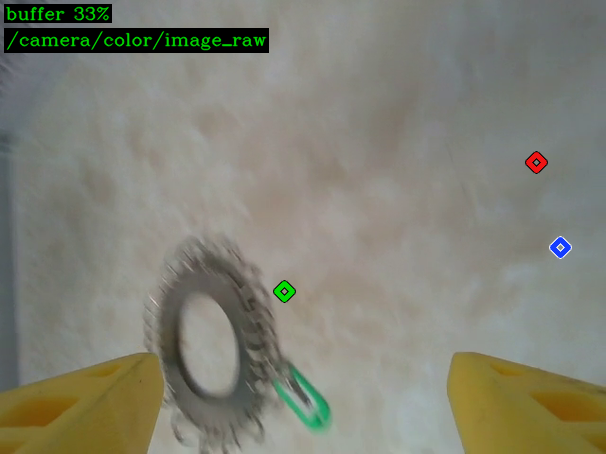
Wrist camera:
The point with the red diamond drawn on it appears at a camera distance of 16.5cm.
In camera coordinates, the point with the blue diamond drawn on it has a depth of 15.9cm.
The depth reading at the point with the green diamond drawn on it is 25.9cm.
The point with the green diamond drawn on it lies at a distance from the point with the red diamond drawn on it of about 16.7cm.
